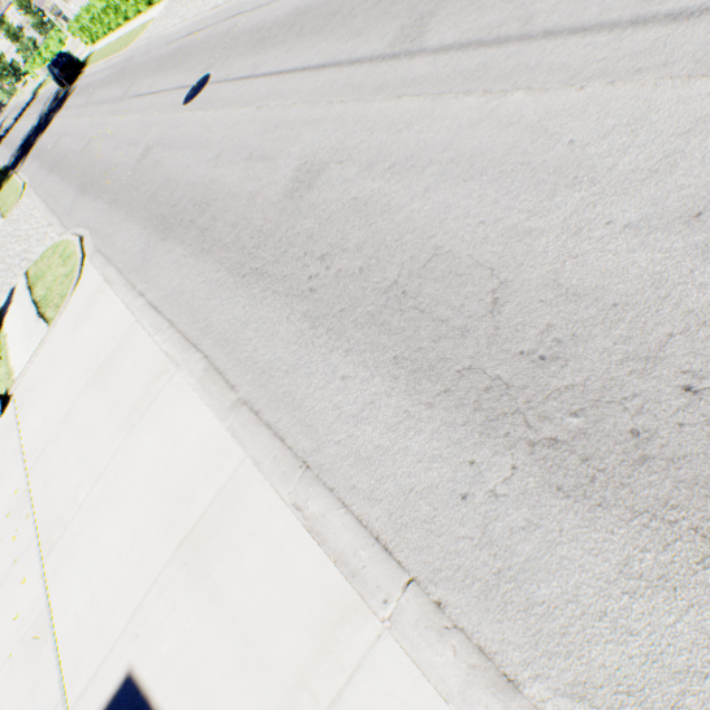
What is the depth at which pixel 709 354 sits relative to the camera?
8.56 feet

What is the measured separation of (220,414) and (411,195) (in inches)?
130

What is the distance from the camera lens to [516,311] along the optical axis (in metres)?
3.40

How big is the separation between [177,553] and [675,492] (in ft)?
13.8

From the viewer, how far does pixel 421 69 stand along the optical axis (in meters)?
5.74

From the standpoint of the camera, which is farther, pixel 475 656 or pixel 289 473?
pixel 289 473

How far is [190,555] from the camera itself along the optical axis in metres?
4.03

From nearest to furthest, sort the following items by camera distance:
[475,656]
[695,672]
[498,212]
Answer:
[695,672], [475,656], [498,212]

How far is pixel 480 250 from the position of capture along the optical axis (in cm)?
386

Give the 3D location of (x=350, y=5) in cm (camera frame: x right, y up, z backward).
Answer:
(-10, 666, -809)

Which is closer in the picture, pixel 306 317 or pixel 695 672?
pixel 695 672

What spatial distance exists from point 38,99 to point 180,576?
60.3 metres

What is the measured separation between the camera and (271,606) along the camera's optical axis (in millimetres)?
3359

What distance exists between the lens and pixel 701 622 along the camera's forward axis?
212 centimetres

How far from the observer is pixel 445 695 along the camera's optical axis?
99.1 inches

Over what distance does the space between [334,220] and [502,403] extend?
327cm

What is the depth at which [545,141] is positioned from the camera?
4033 millimetres

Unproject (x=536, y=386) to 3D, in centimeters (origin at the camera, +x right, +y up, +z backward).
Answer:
(130, -23, -306)

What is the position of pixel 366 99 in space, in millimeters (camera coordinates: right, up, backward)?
(152, 3749, -6205)

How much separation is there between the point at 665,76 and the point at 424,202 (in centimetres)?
218

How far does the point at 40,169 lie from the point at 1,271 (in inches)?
353

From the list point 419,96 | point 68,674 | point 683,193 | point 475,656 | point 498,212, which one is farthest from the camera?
point 419,96
